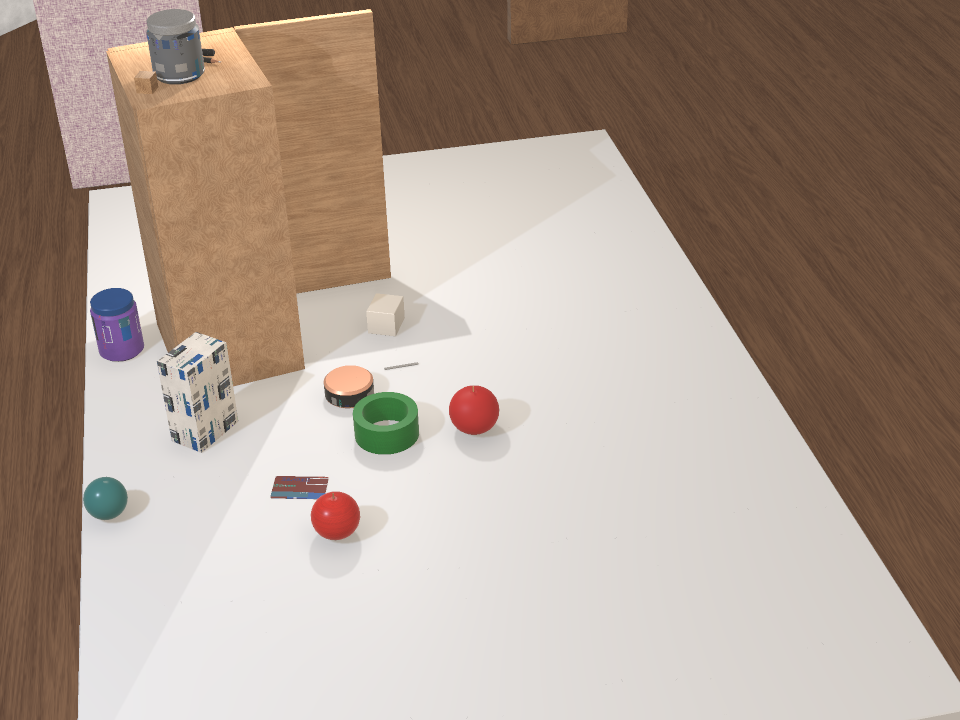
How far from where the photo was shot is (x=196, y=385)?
7.483 ft

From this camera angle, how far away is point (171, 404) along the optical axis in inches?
91.29

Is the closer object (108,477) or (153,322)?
(108,477)

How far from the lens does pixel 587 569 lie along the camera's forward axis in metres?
2.10

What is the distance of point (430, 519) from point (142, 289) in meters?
0.89

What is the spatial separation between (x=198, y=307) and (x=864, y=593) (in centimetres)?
115.4

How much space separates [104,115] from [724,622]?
2.98 metres

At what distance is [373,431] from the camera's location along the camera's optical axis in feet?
7.57

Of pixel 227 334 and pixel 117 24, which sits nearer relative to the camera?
pixel 227 334

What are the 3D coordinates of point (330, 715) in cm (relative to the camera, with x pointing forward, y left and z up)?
(189.0, 19.8, -47.0)

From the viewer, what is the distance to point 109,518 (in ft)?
7.21

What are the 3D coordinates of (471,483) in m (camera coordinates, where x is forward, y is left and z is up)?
(2.268, 0.013, -0.196)

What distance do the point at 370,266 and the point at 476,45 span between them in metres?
2.75

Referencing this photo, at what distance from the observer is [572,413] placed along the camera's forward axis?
2410 mm

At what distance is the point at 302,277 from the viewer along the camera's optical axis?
2714mm

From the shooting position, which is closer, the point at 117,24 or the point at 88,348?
the point at 88,348

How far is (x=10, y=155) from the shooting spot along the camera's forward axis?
4.66m
